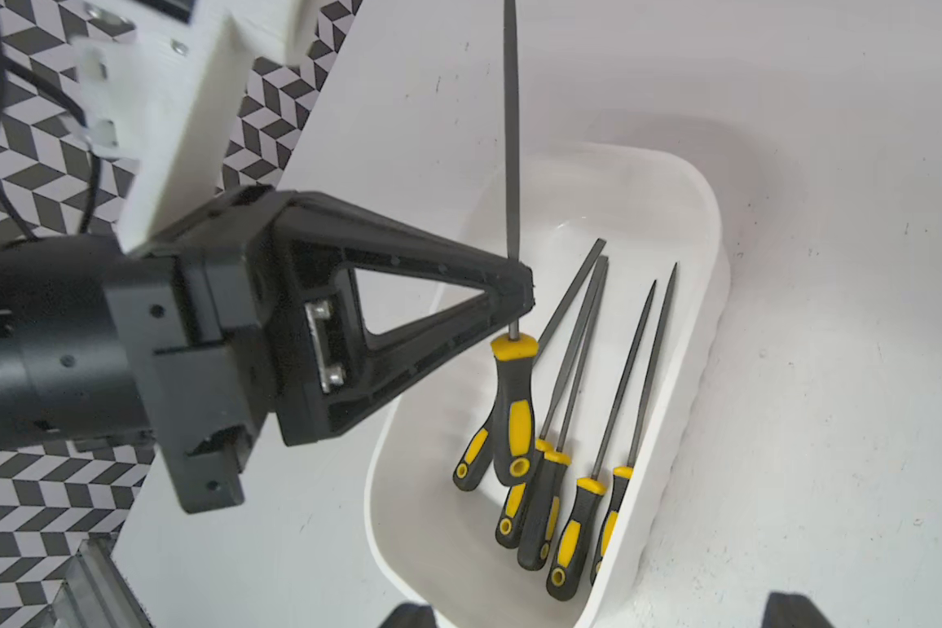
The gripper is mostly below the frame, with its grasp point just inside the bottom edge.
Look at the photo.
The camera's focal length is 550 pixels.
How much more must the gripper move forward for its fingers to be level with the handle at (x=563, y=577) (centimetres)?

13.8

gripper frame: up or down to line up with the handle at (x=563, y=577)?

down

